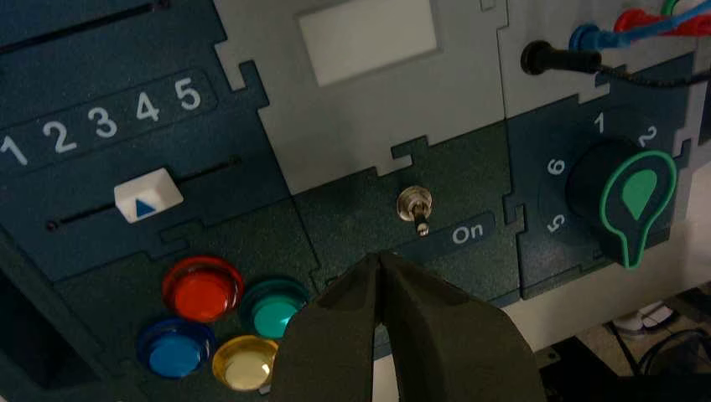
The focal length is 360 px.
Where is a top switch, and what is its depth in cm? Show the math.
Location: (414, 205)
Edges: (396, 206), (431, 212)
Size in the image = √((431 - 396)² + (212 - 206)²) = 36 px
Real size ≈ 1.6 cm
Depth = focal length × real size / size in the image = 360 × 1.6 / 36 = 16.0 cm
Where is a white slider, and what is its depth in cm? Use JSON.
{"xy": [147, 194], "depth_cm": 12.1}
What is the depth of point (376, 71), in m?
0.14
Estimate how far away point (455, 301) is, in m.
0.09
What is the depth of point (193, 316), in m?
0.15
